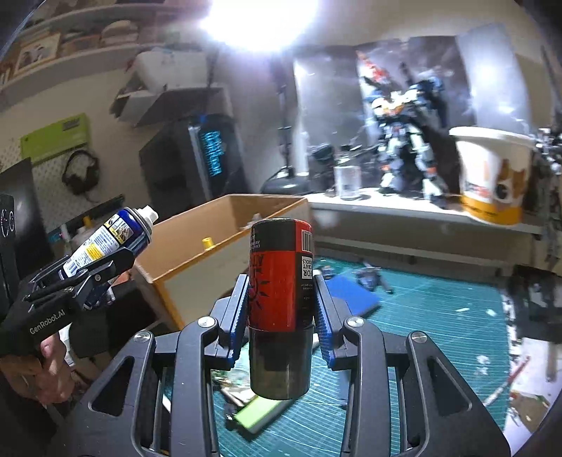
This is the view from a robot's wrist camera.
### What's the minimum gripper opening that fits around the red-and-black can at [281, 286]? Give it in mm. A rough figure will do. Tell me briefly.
Probably around 28 millimetres.

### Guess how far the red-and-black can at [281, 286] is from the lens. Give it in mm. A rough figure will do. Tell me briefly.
Somewhere near 85 millimetres.

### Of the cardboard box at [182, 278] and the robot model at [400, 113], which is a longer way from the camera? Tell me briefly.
The robot model sits farther back.

